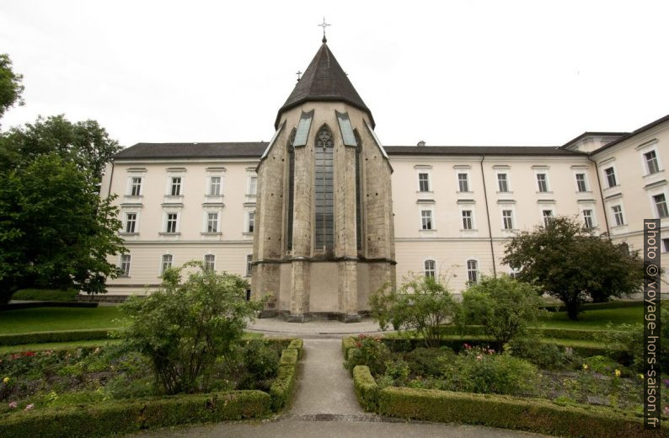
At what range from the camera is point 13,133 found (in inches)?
1028

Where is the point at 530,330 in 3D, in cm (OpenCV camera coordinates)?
(640, 365, 1031)

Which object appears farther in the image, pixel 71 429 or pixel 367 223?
pixel 367 223

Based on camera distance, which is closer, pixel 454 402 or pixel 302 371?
pixel 454 402

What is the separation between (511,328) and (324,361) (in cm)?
591

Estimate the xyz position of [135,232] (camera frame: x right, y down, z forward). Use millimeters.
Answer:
(-18433, 1208, 29203)

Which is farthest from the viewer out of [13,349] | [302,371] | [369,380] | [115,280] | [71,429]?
[115,280]

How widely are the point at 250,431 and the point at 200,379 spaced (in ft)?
7.73

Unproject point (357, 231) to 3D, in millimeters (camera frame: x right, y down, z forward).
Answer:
(1450, 764, 19750)

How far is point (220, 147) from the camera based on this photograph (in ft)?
111

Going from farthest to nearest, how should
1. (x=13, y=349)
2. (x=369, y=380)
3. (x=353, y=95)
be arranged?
(x=353, y=95), (x=13, y=349), (x=369, y=380)

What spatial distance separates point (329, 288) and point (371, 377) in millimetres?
10933

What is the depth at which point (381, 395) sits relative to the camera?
20.2ft

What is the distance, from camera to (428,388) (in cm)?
674

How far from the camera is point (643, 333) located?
788 cm

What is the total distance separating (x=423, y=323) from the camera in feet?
33.4

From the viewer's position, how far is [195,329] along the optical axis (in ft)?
19.7

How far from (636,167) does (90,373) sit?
38.9 metres

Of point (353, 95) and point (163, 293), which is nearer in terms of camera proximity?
point (163, 293)

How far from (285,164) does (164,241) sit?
51.4 ft

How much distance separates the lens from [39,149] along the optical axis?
27391mm

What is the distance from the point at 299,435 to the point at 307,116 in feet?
59.6

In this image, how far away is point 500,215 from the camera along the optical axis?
30219 mm
